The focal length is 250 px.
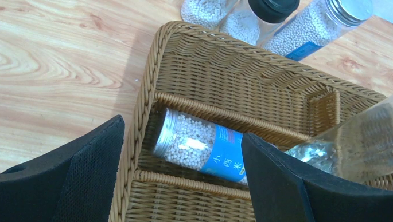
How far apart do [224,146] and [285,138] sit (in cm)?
10.9

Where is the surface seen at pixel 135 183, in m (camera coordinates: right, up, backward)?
(-0.070, -0.083, -0.284)

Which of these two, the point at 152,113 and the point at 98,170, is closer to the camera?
the point at 98,170

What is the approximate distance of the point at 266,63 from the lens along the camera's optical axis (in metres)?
0.35

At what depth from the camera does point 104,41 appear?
0.33 metres

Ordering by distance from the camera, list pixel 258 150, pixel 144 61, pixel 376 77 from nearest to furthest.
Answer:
pixel 258 150 → pixel 144 61 → pixel 376 77

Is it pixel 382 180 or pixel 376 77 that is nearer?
pixel 382 180

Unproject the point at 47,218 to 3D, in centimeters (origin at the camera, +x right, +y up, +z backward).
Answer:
(-3.9, -2.8, -6.3)

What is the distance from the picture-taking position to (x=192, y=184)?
0.844ft

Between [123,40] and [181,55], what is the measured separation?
3.29 inches

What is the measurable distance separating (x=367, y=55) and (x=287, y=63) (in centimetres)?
27.5

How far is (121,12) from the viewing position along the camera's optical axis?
13.59 inches

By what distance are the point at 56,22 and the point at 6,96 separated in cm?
11.3

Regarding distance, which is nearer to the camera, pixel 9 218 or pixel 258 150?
pixel 9 218

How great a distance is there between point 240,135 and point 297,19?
7.08 inches

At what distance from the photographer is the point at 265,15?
31.2cm

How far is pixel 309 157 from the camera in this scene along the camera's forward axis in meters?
0.29

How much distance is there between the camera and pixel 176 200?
11.80 inches

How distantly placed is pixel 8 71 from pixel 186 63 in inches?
8.68

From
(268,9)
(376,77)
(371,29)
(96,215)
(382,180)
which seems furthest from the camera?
(371,29)

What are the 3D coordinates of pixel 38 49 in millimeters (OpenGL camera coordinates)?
(-196, 77, -294)

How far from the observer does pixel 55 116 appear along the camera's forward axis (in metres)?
0.28

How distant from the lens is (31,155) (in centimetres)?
26.5
